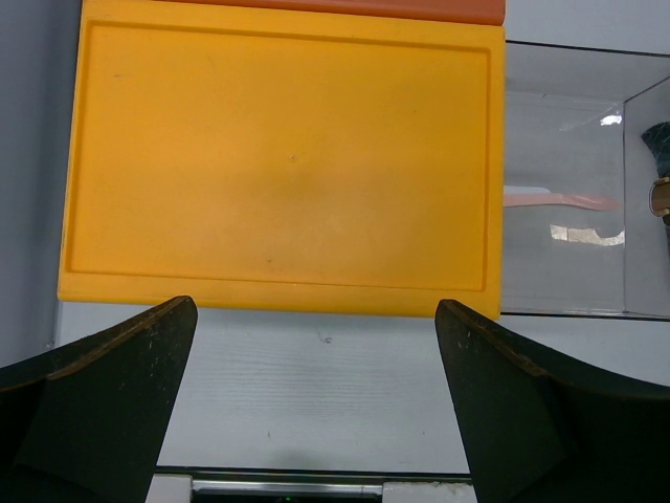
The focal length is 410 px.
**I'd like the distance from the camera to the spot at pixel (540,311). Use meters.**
0.451 m

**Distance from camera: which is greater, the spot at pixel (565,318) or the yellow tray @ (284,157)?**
the spot at pixel (565,318)

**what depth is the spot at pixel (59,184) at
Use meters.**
0.468 m

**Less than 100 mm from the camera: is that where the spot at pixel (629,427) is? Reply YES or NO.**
YES

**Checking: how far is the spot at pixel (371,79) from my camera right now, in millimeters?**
222 mm

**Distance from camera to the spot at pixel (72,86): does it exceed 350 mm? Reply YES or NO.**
YES

